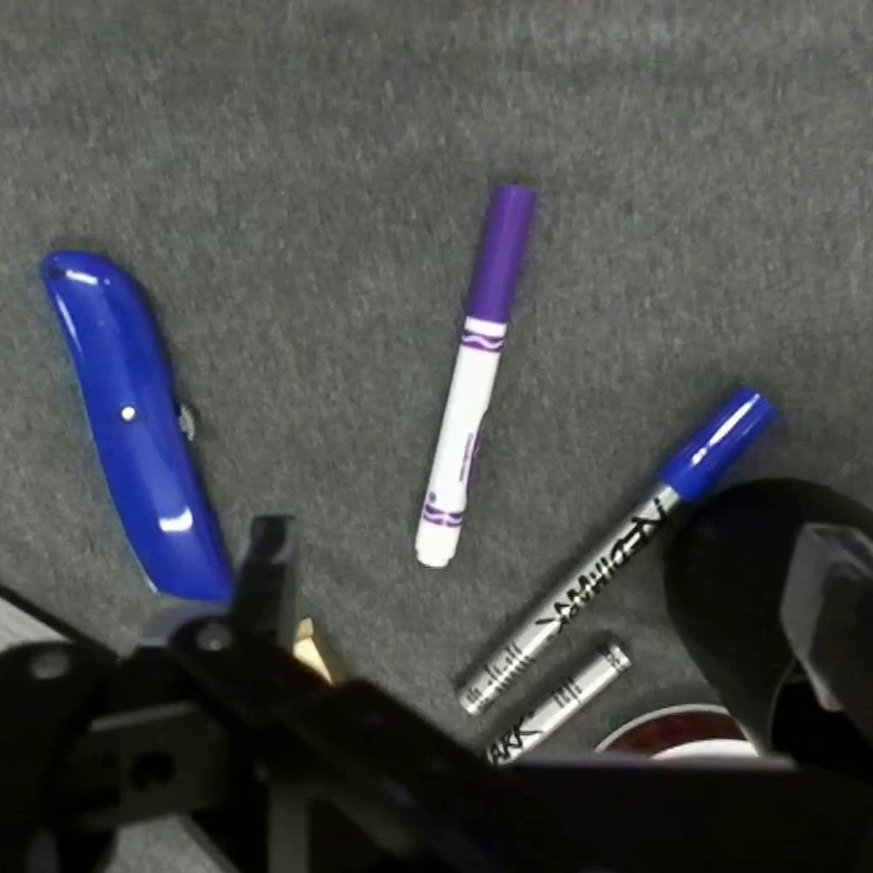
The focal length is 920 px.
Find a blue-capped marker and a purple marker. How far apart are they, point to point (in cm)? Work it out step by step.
Blue-capped marker: at (718, 442), depth ≈ 33.1 cm
Purple marker: at (508, 216), depth ≈ 30.9 cm
Gap in the image plane ≈ 10.9 cm
Depth gap = 33.1 − 30.9 = 2.2 cm
Straight-line distance = √(gap in the image plane² + depth gap²) = √(10.9² + 2.2²) = 11.1 cm
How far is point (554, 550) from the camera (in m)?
0.357
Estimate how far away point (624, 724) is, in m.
0.380
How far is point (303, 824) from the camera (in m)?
0.096
